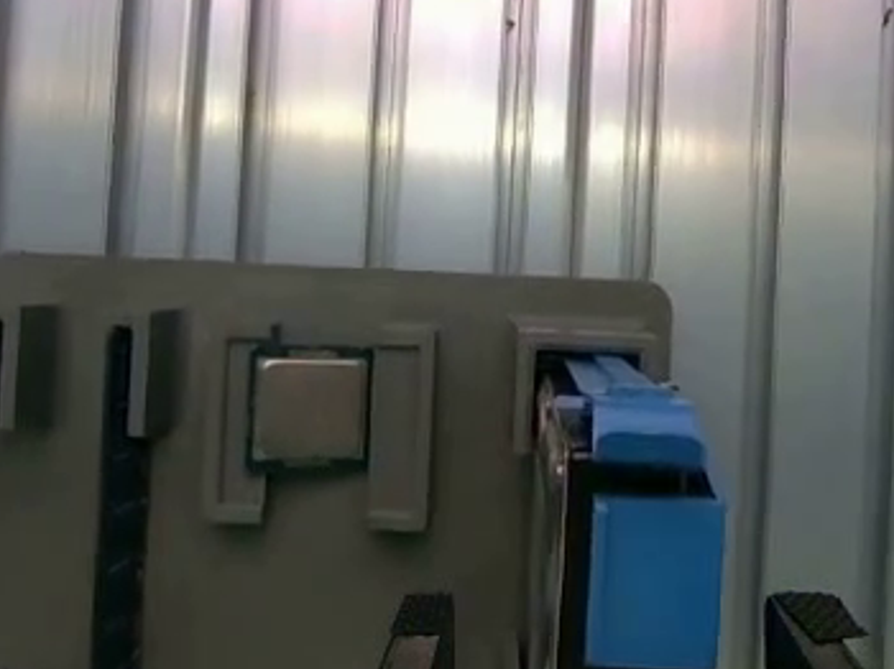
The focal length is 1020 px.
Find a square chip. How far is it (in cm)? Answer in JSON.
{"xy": [307, 407], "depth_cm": 29.5}
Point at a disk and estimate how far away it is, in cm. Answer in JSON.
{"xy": [634, 557], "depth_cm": 15.5}
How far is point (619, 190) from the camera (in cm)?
31.9
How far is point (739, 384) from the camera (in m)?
0.318
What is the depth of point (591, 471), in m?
0.158
